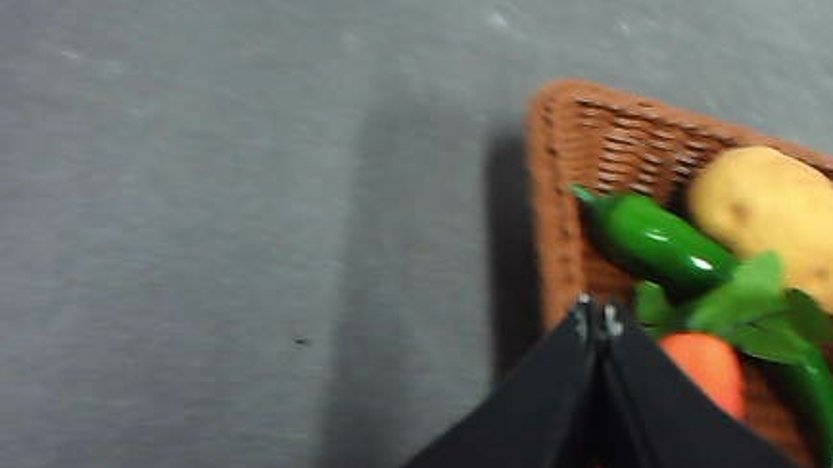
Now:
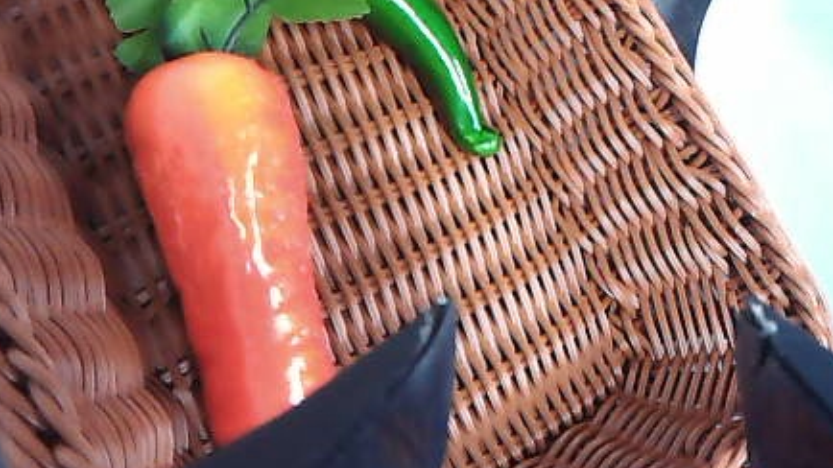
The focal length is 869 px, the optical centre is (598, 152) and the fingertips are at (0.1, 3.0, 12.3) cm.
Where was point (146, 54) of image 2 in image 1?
[662, 333]
